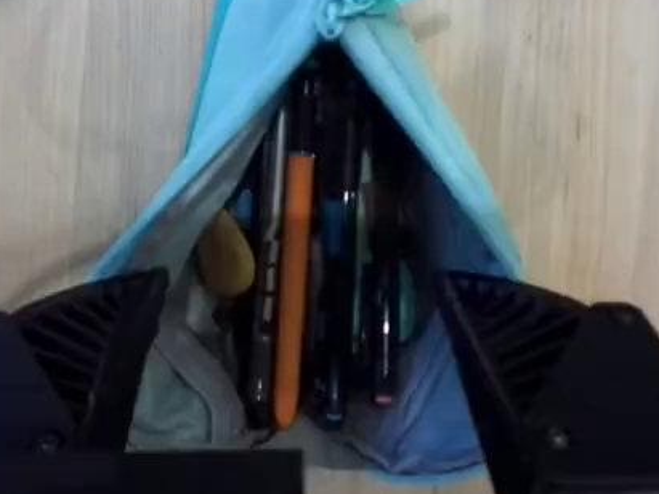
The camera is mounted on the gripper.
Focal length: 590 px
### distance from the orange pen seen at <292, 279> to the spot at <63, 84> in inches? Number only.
5.5

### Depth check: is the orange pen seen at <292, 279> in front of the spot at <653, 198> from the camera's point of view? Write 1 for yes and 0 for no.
1

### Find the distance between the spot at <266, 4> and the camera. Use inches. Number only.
8.7

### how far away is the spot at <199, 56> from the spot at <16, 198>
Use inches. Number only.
4.1

